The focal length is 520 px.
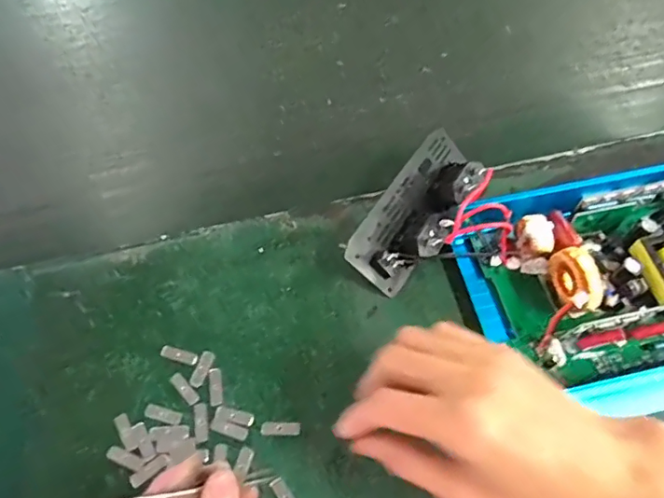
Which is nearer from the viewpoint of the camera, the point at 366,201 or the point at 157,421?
the point at 157,421

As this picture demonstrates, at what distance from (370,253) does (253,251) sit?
0.096m

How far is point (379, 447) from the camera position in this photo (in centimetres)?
27.8

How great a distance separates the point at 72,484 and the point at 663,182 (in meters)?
0.468

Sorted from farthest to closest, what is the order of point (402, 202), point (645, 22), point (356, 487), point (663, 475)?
point (645, 22), point (402, 202), point (356, 487), point (663, 475)

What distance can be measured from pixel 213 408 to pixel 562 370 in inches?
9.32

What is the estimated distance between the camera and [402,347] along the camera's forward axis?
0.282m

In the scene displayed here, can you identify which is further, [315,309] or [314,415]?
[315,309]

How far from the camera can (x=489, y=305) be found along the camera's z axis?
0.374 metres

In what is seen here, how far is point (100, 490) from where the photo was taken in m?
0.331

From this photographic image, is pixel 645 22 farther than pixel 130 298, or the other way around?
pixel 645 22

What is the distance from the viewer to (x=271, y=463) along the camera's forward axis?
0.338m

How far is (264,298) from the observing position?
394 mm

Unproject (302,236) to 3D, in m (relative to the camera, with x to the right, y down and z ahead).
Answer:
(-0.024, -0.010, 0.417)

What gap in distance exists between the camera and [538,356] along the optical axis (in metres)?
0.349

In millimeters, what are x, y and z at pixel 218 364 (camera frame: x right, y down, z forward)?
(-81, 82, 370)

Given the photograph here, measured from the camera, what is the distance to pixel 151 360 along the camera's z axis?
37.4 centimetres

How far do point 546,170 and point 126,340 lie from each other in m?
0.370

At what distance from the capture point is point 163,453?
0.340 metres

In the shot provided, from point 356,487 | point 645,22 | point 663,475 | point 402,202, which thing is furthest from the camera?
point 645,22

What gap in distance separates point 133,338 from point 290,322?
0.380 ft

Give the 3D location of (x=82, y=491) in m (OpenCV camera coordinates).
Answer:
(-0.159, 0.155, 0.331)

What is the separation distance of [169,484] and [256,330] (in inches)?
5.27
